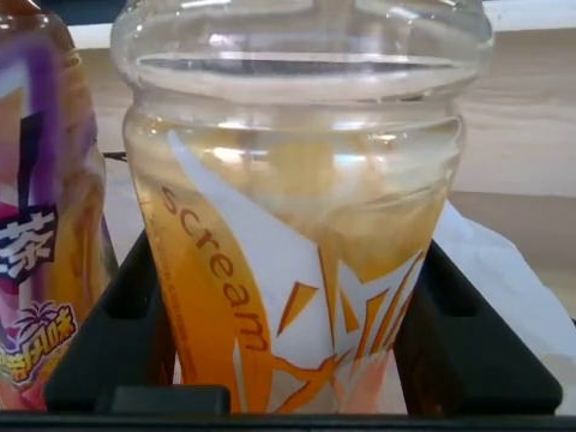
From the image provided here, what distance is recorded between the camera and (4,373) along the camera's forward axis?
124mm

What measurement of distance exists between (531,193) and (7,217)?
1.444 ft

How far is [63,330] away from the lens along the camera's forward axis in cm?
12.7

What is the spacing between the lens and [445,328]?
8.0 cm

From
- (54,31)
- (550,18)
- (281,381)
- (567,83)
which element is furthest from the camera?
(567,83)

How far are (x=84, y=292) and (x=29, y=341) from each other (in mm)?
22

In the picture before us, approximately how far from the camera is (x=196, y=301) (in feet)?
0.242

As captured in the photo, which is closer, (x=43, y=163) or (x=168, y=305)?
(x=168, y=305)

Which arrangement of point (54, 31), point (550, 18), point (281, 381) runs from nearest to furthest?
point (281, 381) < point (54, 31) < point (550, 18)

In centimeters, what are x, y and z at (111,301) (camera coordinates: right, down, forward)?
(-3.8, 1.9, 8.2)

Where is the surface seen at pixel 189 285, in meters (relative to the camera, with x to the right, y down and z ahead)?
(-0.019, 0.013, 0.073)

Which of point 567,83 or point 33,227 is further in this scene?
point 567,83

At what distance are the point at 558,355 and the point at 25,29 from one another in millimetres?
201

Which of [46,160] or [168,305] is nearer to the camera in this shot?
[168,305]

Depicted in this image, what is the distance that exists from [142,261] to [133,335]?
2.3 centimetres

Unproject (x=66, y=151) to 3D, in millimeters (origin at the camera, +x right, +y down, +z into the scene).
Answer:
(-64, -19, 108)

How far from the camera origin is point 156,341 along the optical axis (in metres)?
0.076

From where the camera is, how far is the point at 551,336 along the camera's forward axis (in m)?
0.154

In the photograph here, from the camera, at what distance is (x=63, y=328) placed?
126 millimetres

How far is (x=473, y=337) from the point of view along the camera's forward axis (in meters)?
0.078

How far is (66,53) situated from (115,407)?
9.6 centimetres

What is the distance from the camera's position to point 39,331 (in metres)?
0.120
